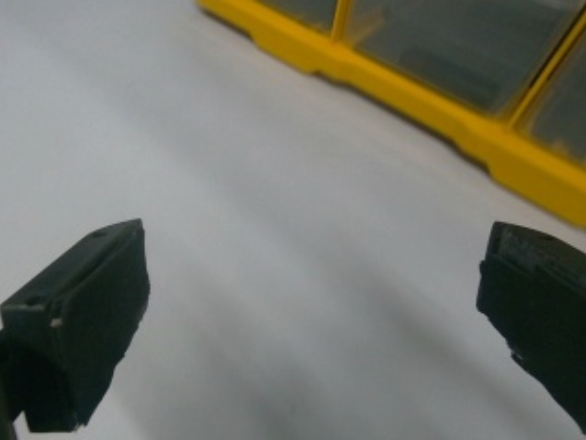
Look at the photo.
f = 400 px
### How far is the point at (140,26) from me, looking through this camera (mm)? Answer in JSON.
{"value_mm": 298}

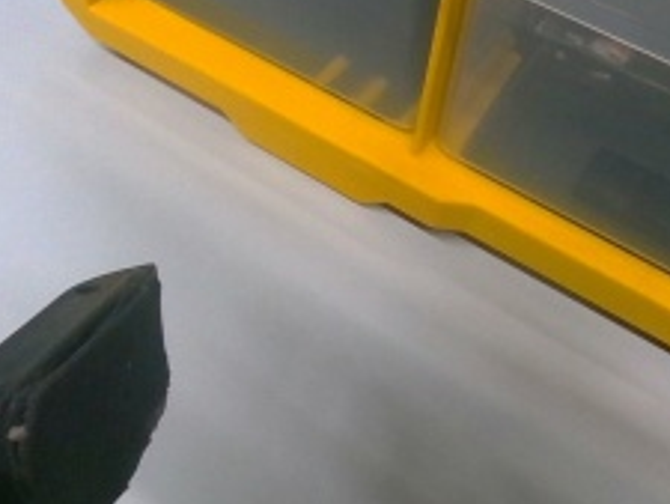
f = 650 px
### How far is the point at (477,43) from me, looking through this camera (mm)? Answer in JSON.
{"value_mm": 150}

